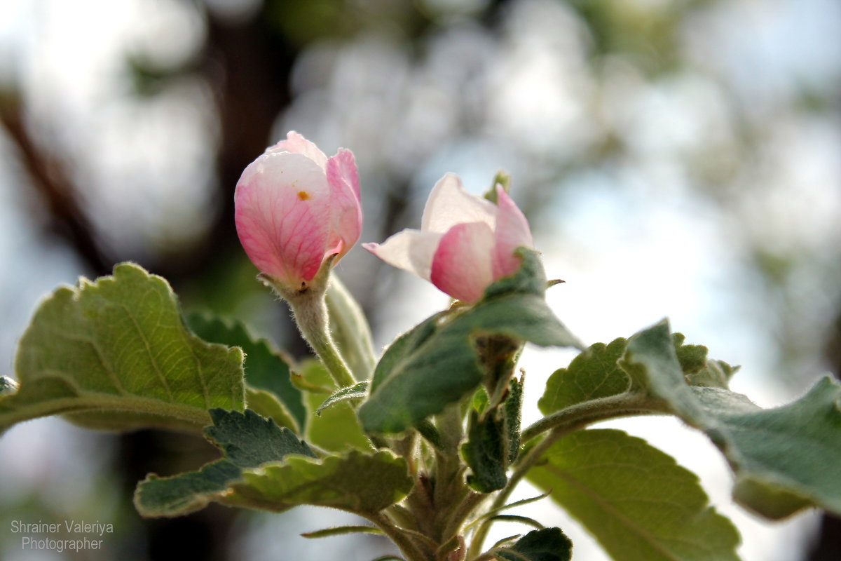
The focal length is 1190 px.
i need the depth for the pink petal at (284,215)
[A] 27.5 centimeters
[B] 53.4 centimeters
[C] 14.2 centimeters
[C]
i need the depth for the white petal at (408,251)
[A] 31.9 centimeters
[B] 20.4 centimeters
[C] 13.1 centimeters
[C]
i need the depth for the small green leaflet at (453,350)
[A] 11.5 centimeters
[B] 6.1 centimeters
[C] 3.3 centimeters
[A]
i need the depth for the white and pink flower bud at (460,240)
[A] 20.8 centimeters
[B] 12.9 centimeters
[B]
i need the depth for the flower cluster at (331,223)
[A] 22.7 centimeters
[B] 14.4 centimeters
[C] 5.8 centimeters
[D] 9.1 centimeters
[B]
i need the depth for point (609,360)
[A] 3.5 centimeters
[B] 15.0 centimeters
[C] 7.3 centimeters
[B]
